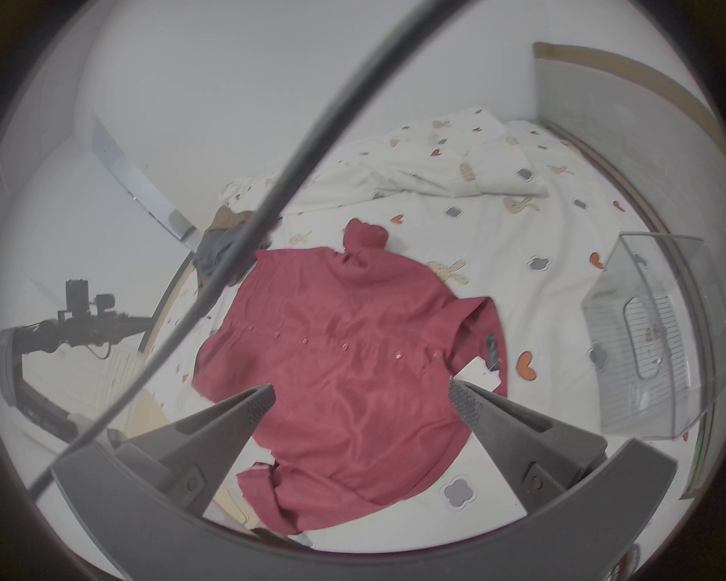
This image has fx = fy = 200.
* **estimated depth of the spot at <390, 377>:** 27.6 centimeters.
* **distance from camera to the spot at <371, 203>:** 56.8 centimeters.
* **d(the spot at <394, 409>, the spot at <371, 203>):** 53.8 centimeters.
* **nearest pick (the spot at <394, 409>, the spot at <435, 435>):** The spot at <435, 435>.
